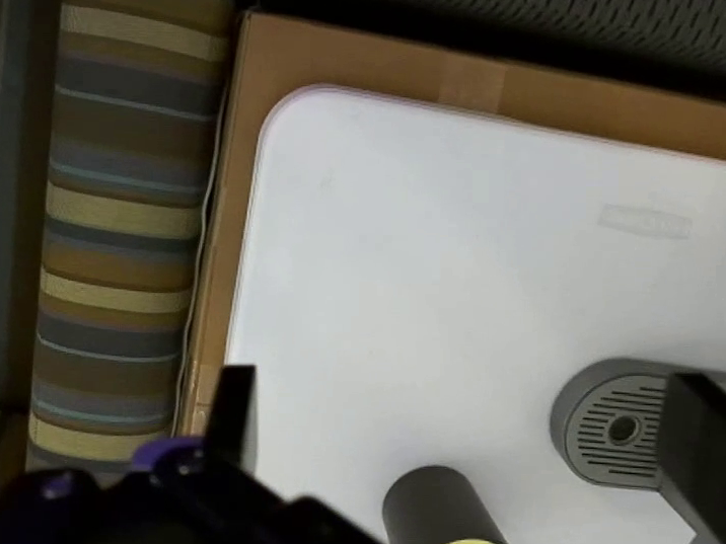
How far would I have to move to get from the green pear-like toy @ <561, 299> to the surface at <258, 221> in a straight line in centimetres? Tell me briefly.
There isn't a green pear-like toy in this view.
